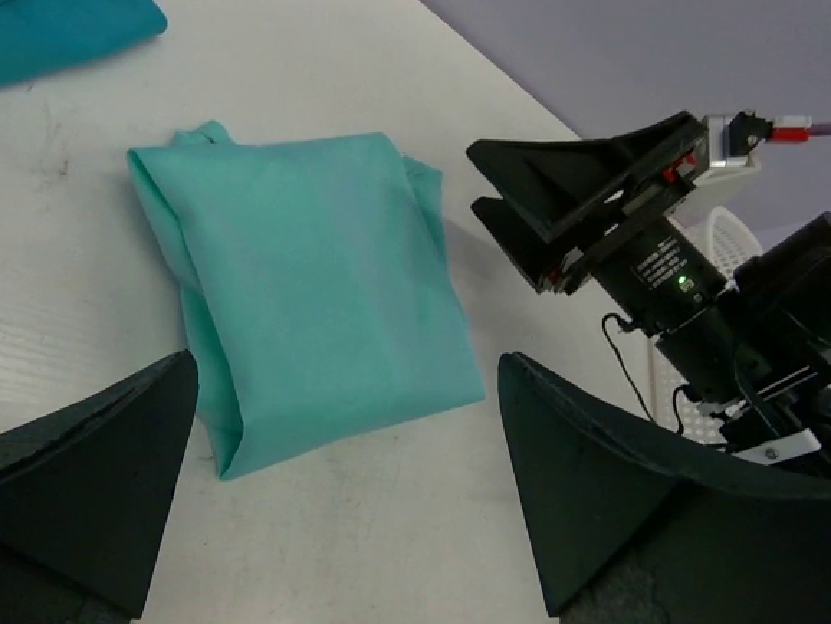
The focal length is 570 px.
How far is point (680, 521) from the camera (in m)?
0.063
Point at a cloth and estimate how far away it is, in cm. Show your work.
Pixel: (305, 255)
Edge pixels: (277, 144), (359, 434)
Size in the image = √((359 - 277)² + (434 - 144)²) = 301 px
Physical size ≈ 18.4 cm
Distance = focal length × physical size / size in the image = 570 × 18.4 / 301 = 34.8 cm
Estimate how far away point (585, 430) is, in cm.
9.1
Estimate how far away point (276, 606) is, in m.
0.321
